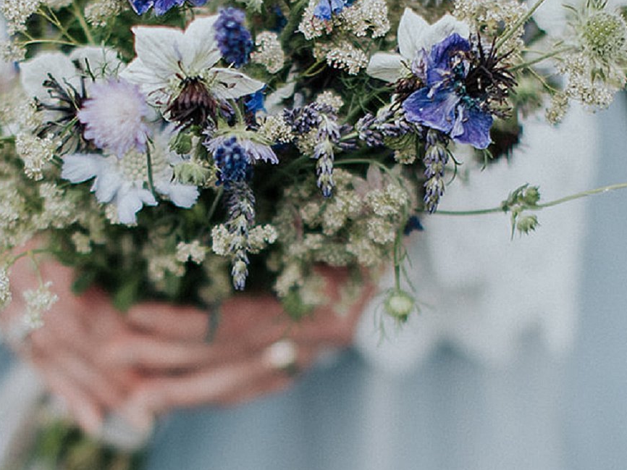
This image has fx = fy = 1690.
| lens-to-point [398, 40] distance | 0.700 m. |
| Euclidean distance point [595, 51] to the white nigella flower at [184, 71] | 0.174 m. |
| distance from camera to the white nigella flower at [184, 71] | 0.685 m. |
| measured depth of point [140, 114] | 0.692 m. |
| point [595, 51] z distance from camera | 0.713 m. |
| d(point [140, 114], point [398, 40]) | 0.111 m. |
